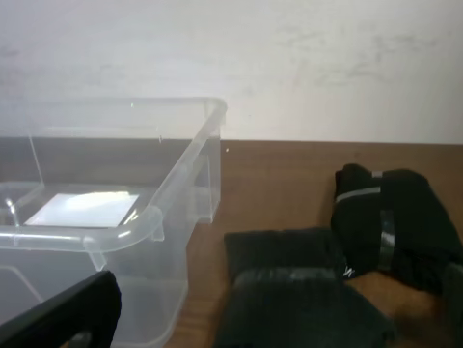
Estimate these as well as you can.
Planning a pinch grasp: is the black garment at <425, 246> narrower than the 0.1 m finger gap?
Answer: nope
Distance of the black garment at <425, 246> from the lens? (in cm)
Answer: 29.2
